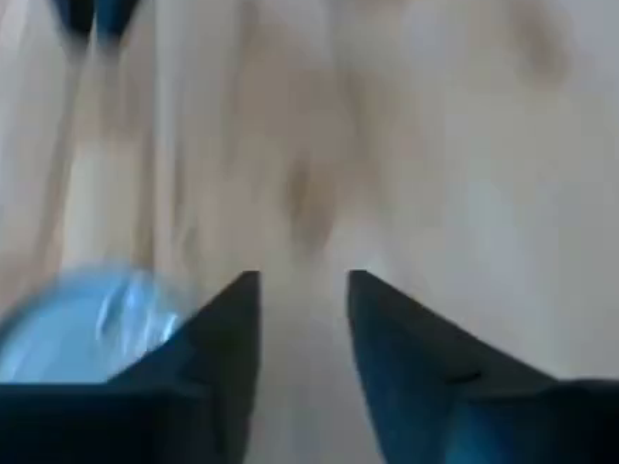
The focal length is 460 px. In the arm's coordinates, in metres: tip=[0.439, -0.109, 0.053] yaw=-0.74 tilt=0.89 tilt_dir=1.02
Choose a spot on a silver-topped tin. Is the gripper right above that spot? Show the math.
Silver-topped tin: at (81, 330)
Going straight down, the gripper lands at: (334, 348)
Error right in the image ~ -0.076 m
Error up in the image ~ 0.001 m
Image right, in the arm's axes = (cos(yaw), sin(yaw)) = (cos(-0.74), sin(-0.74)) = (0.738, -0.674)
Image up, in the arm's axes = (-sin(yaw), cos(yaw)) = (0.674, 0.738)
Move = error right * image right + error up * image up = -0.076 * (0.738, -0.674) + 0.001 * (0.674, 0.738) = (-0.055, 0.052) m
New position = tip + move = (0.439, -0.109) + (-0.055, 0.052) = (0.384, -0.057) m
Length of the move = sqrt((-0.055)**2 + 0.052**2) = 0.076 m
Lined up (within 0.02 m)? 0.076 >= 0.02, so no
